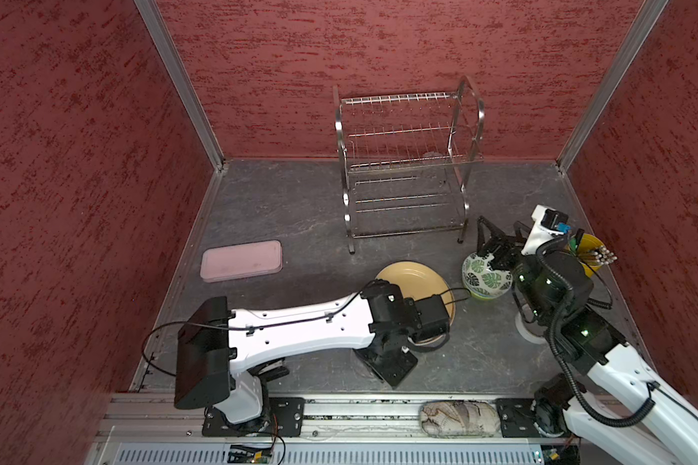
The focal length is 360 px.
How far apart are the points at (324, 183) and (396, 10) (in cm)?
55.1
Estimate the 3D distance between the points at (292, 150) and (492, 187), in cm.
67.5
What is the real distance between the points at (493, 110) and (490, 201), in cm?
28.0
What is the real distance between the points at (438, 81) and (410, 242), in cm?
45.9
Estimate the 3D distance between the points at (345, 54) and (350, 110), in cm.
18.7
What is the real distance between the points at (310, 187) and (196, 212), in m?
0.373
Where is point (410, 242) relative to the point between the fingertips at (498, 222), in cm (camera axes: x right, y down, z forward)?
-15.2, 7.9, 29.3
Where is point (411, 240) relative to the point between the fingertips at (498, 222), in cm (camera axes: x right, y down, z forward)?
-14.9, 7.5, 29.9
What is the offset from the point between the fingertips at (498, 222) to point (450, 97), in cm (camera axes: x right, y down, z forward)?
-5.9, -30.7, 19.4
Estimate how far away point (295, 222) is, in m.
1.073
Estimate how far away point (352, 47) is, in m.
0.941
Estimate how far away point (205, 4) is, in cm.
86.9
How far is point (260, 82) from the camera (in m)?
1.035
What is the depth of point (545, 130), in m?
1.171
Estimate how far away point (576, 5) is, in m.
0.868
